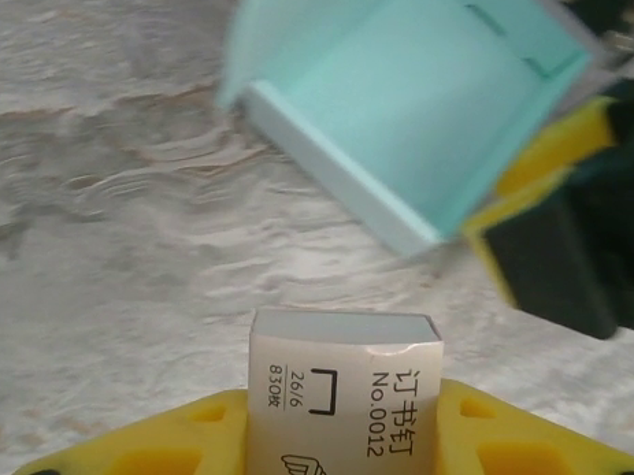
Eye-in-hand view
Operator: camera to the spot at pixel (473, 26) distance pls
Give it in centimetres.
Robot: Roughly 30.1 centimetres
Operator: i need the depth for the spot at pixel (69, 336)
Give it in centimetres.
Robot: Roughly 22.3 centimetres
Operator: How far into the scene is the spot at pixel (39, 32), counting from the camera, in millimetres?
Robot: Roughly 249 millimetres
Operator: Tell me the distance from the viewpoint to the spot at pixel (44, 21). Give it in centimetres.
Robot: Roughly 25.1 centimetres
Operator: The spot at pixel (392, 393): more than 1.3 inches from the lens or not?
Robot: Yes
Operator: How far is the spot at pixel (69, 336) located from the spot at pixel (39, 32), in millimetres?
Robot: Roughly 142 millimetres
